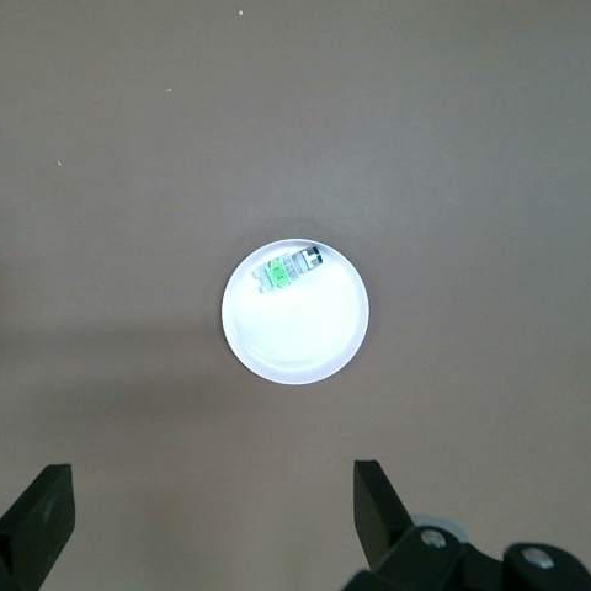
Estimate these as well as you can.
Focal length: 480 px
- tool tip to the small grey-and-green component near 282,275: 17 inches.
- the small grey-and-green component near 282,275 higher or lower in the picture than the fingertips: Higher.
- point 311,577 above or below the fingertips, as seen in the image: Below.
